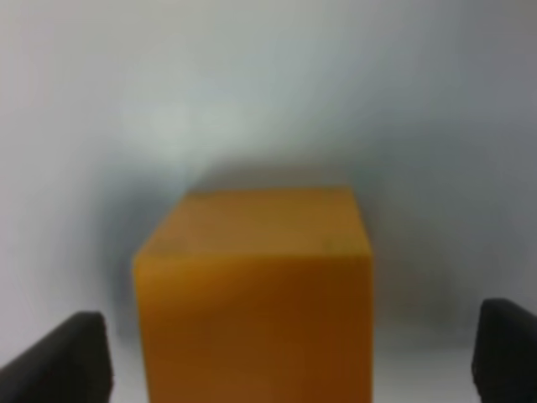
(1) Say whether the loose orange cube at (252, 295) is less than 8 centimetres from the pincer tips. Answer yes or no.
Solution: Yes.
